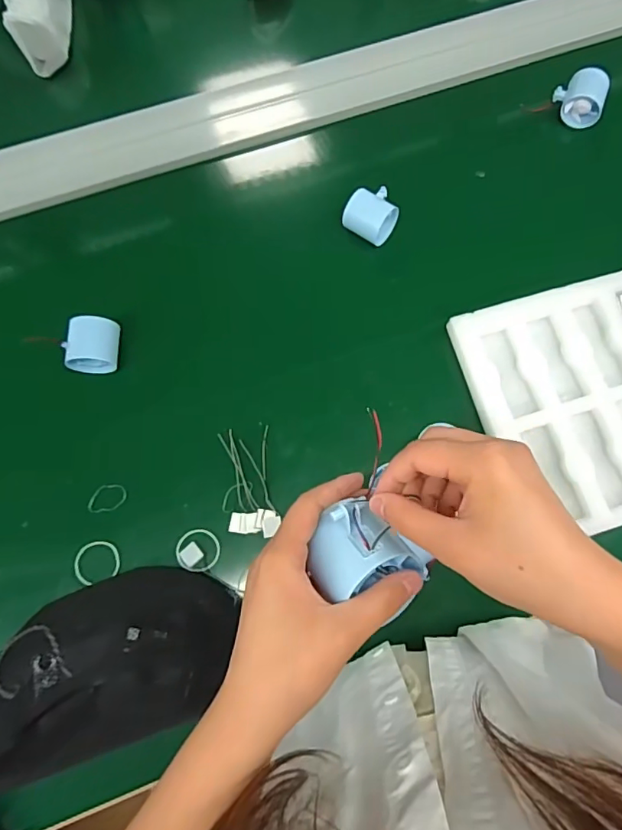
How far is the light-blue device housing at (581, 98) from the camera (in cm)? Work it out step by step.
Opposite edges: (581, 68), (581, 130)
Physical size ≈ 8.7 cm
Size in pixels = 130 - 68 = 62 px
Focal length ≈ 510 px
Distance = focal length · physical size / size in pixels = 510 · 8.7 / 62 = 71.6 cm
